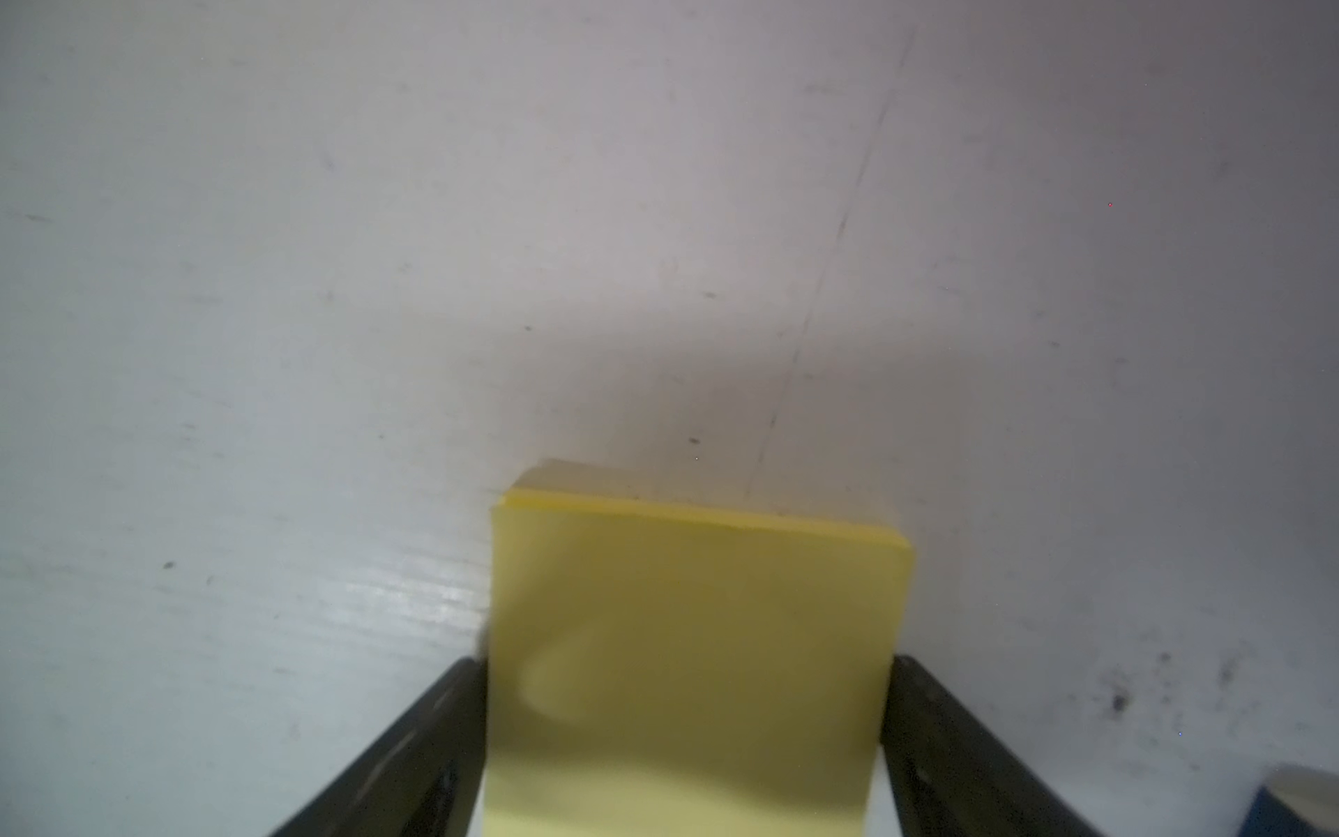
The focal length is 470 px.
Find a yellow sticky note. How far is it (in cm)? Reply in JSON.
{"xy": [690, 635], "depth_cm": 7.7}
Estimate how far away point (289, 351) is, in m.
0.077
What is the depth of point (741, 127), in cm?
7.2
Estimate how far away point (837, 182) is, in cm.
7.3
